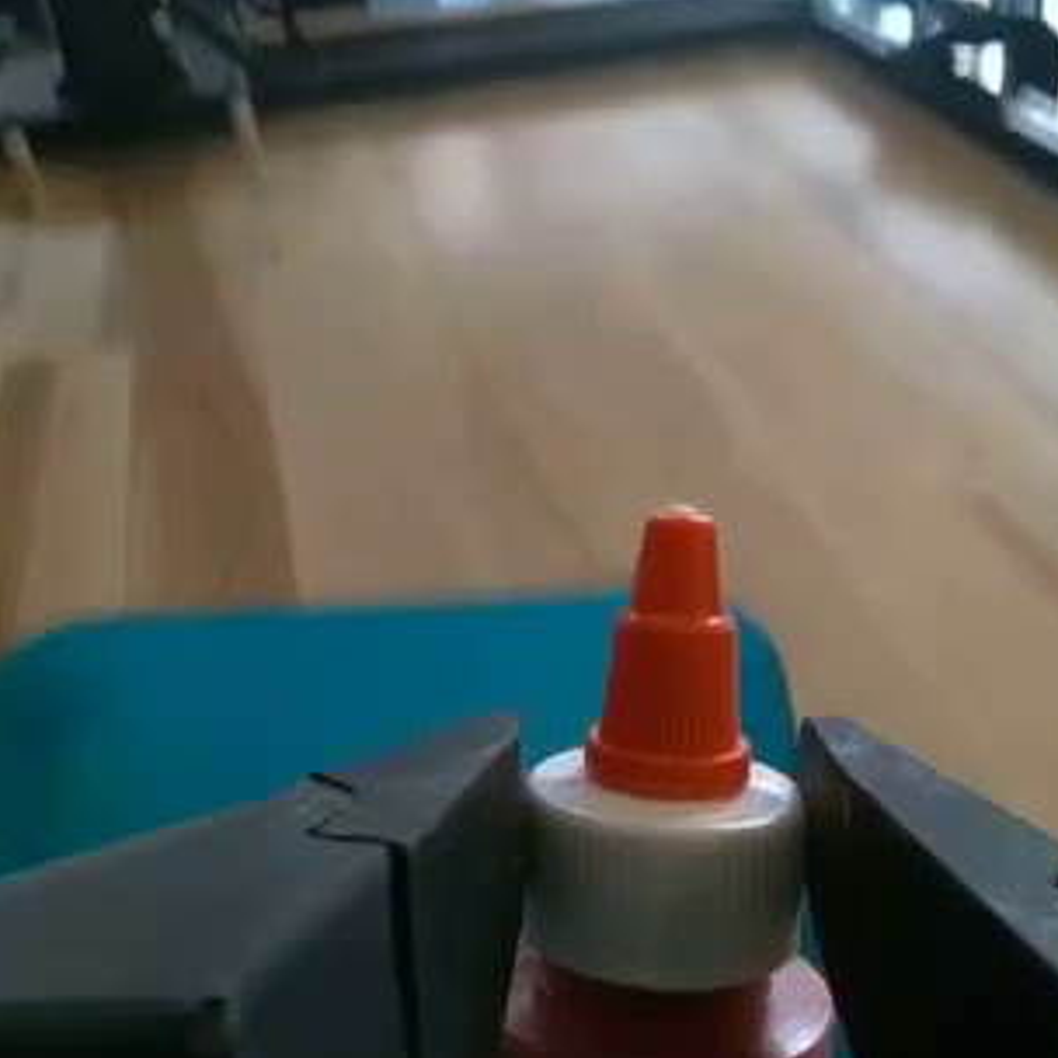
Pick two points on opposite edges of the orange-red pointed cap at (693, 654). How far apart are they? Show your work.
Real size ≈ 2.4 cm
Opposite edges: (658, 797), (719, 550)
Size in pixels = √((719 − 658)² + (797 − 550)²) = 254 px
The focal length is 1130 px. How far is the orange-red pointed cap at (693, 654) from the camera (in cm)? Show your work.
Depth = focal length × real size / size in pixels = 1130 × 2.4 / 254 = 10.7 cm
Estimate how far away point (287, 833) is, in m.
0.069
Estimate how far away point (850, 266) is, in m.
0.425
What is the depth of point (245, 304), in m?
0.423
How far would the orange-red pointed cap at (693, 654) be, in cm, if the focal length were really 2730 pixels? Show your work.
Depth = focal length × real size / size in pixels = 2730 × 2.4 / 254 = 25.8 cm
